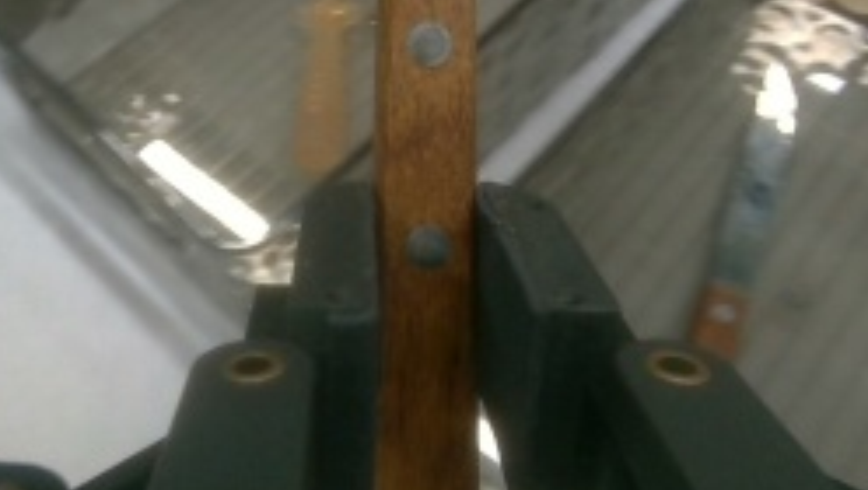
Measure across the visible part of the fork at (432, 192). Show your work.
Physical span ≈ 1.1 cm
Edges: (376, 192), (474, 192)
Span in the image = 474 − 376 = 98 px
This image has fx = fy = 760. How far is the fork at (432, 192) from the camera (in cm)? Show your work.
Depth = focal length × physical span / span in the image = 760 × 1.1 / 98 = 8.5 cm
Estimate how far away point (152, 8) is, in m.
0.321
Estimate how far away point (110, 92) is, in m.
0.304
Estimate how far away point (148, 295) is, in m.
0.260
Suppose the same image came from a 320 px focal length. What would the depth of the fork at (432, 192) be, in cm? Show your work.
Depth = focal length × physical span / span in the image = 320 × 1.1 / 98 = 3.6 cm
